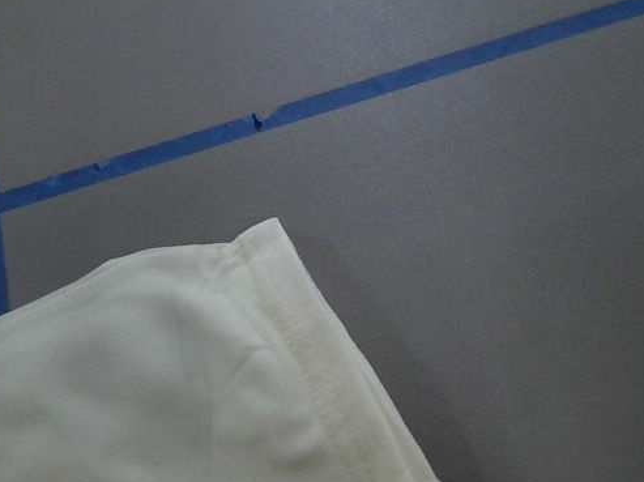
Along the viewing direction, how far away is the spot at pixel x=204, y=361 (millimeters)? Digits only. 233
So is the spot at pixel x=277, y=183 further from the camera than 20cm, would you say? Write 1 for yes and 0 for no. 1
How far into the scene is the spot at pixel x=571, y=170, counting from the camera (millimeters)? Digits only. 256
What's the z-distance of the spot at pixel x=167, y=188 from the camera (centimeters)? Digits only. 26.3
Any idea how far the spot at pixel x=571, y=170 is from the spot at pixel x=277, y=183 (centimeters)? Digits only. 12.4
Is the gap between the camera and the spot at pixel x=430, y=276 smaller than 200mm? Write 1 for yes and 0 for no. 0
